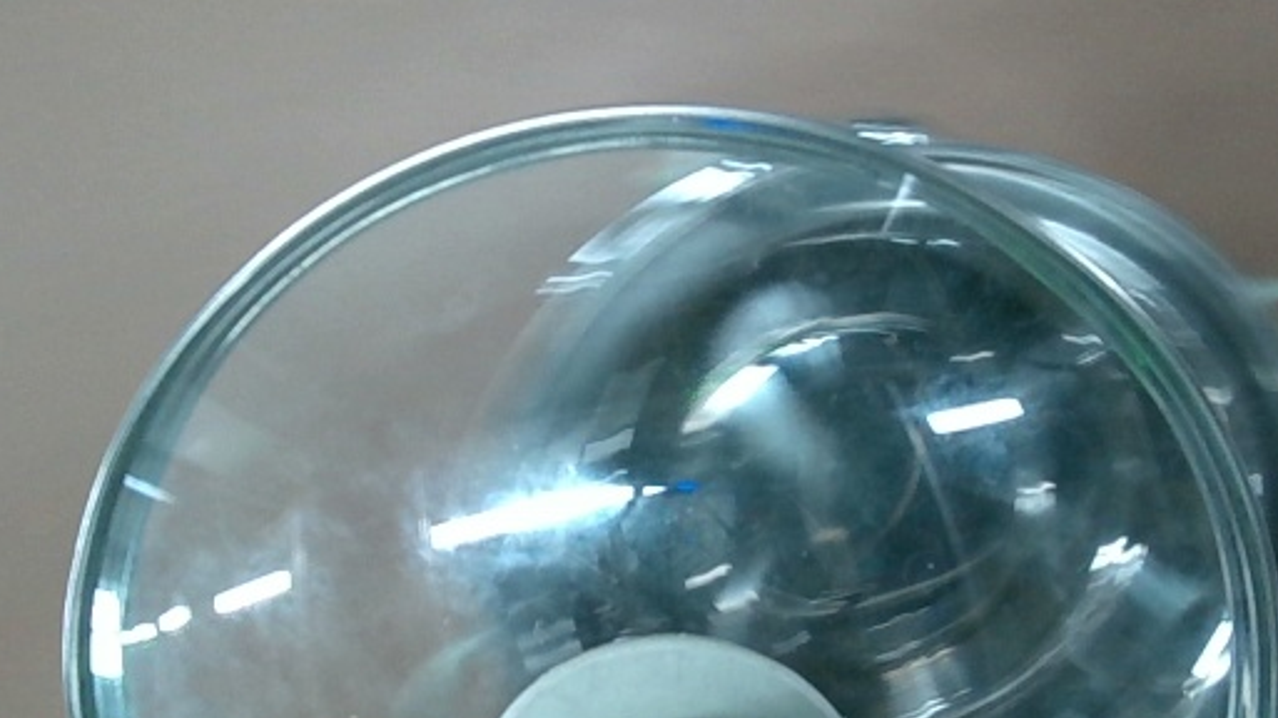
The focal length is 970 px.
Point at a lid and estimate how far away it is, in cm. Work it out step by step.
Location: (586, 382)
Edge pixels: (84, 534), (1267, 547)
Size in the image = sqrt((1267 - 84)^2 + (547 - 534)^2) = 1183 px
Real size: about 23.8 cm
Distance = focal length * real size / size in the image = 970 * 23.8 / 1183 = 19.5 cm
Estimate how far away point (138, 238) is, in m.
0.38
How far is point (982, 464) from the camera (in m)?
0.22
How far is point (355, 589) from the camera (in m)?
0.22
